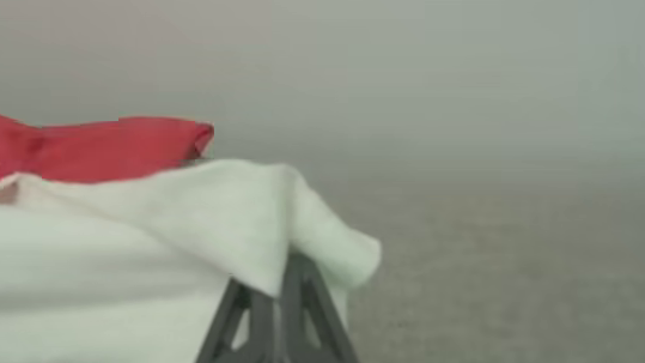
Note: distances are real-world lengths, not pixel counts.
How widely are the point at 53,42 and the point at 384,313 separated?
314 millimetres

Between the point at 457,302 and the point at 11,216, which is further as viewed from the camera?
the point at 457,302

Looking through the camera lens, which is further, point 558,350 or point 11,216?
point 558,350

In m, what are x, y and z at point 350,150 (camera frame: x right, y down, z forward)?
(0.020, -0.023, 0.440)

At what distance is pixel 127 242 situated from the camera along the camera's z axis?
121 mm

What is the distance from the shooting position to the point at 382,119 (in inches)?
16.60

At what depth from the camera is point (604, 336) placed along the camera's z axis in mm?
222

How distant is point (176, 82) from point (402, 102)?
0.159 meters

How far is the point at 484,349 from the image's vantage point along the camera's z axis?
21.3cm

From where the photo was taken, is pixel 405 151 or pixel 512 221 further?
pixel 405 151

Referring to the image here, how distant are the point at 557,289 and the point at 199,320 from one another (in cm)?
16.9

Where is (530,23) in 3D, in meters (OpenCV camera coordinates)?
(0.124, -0.094, 0.373)

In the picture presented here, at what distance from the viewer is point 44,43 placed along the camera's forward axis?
403 millimetres

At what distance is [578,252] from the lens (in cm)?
26.0

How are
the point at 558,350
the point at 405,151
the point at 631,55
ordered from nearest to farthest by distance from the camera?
the point at 558,350, the point at 631,55, the point at 405,151

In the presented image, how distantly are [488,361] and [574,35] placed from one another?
0.801 ft

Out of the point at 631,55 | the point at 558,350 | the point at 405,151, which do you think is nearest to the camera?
the point at 558,350

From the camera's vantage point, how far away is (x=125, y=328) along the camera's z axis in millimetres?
126

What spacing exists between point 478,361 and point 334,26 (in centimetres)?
24.2

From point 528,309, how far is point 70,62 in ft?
1.132

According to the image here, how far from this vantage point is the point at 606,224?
0.911 feet

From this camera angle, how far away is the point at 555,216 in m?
0.282

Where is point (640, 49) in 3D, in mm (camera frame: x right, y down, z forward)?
(192, -79, 377)
